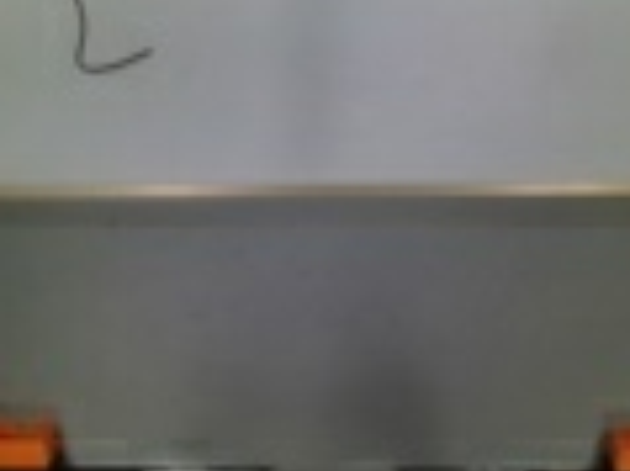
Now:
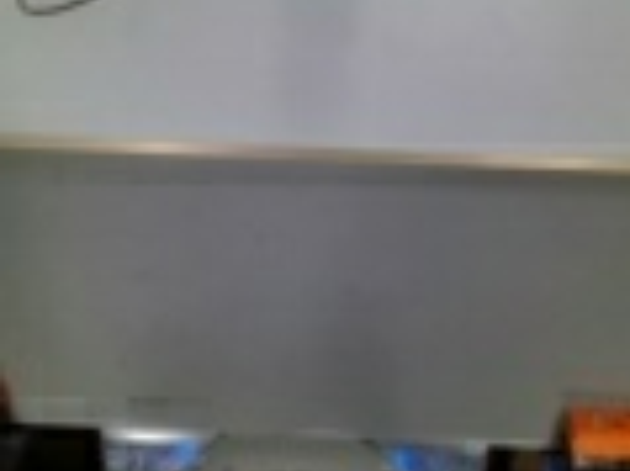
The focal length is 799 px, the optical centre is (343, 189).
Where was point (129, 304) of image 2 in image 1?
[178, 344]
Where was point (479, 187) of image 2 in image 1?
[512, 217]
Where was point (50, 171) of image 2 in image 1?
[103, 219]
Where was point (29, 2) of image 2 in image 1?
[86, 61]
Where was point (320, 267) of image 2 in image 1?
[361, 300]
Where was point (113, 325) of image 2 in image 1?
[162, 366]
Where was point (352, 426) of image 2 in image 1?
[395, 456]
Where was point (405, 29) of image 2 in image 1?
[438, 70]
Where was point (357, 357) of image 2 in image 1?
[399, 387]
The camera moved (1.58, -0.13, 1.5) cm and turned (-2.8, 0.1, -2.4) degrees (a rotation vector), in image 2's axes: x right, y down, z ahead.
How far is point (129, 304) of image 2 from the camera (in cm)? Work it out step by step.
Match in image 1: (178, 344)
Lens distortion: small
With the camera's turn undone = (178, 344) rotated by (2.8, -0.1, 2.4) degrees = (172, 297)
Shift in x = 172 - 129 = 43 px
Pixels from centre = 172 - 343 = -171 px
Depth = (focal length * move right - pixels from centre * move ahead) / shift = (799 * 1.58 - (-171) * 1.5) / 43 = (1262.42 - (-256.5)) / 43 = 1518.92 / 43 = 35.3 cm
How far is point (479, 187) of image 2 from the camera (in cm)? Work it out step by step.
Match in image 1: (512, 217)
Lens distortion: small
With the camera's turn undone = (512, 217) rotated by (2.8, -0.1, 2.4) degrees = (510, 185)
Shift in x = 510 - 479 = 31 px
Pixels from centre = 510 - 343 = 167 px
Depth = (focal length * move right - pixels from centre * move ahead) / shift = (799 * 1.58 - 167 * 1.5) / 31 = (1262.42 - 250.5) / 31 = 1011.92 / 31 = 32.6 cm
